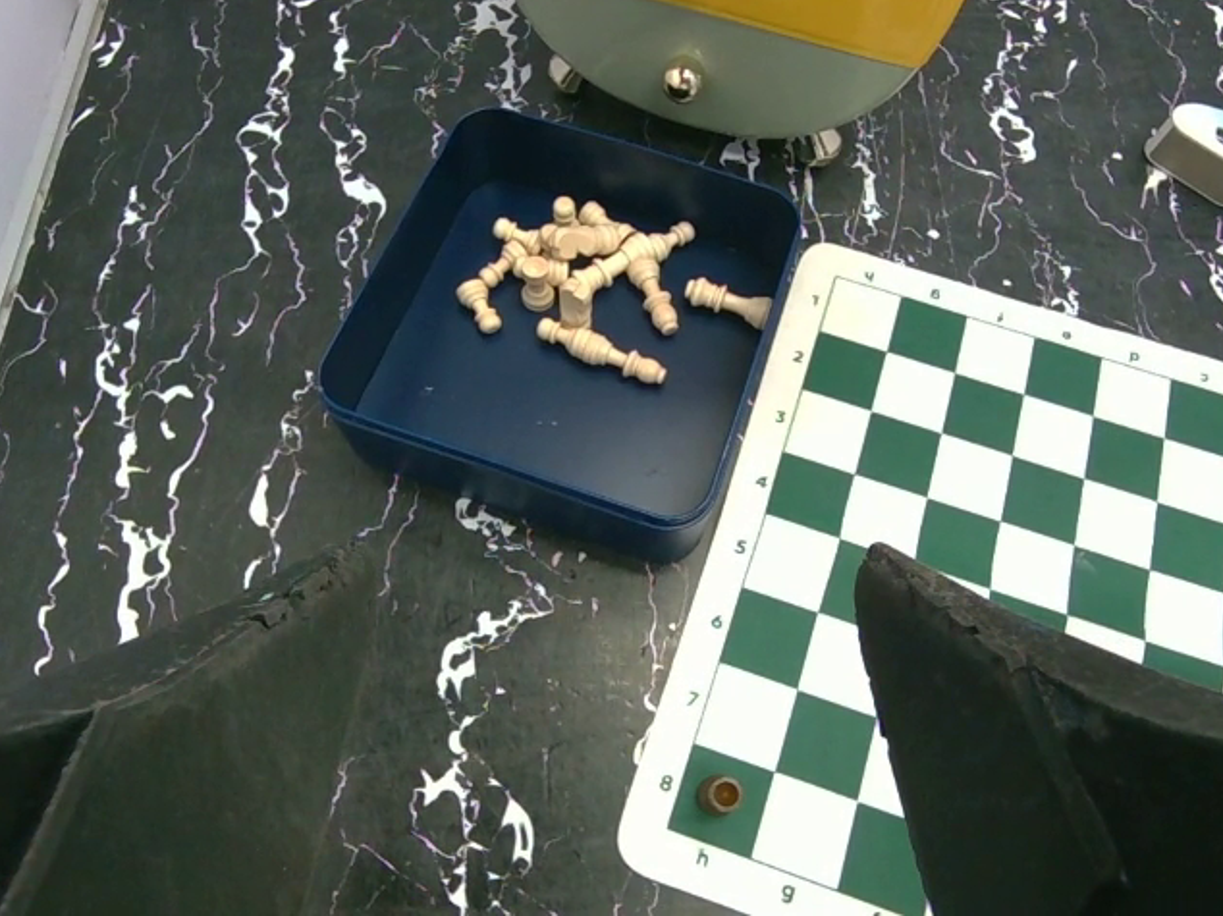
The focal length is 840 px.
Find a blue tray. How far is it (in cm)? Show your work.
Pixel: (589, 452)
Edges: (376, 265), (753, 390)
Size in the image = √((753 - 376)² + (390 - 265)²) = 397 px
Physical size ≈ 19.4 cm
Distance = focal length · physical size / size in the image = 840 · 19.4 / 397 = 41.0 cm
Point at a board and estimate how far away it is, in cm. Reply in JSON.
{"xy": [1144, 490], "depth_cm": 41.4}
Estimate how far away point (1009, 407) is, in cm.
42.9
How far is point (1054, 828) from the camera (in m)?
0.080
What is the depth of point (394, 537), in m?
0.394
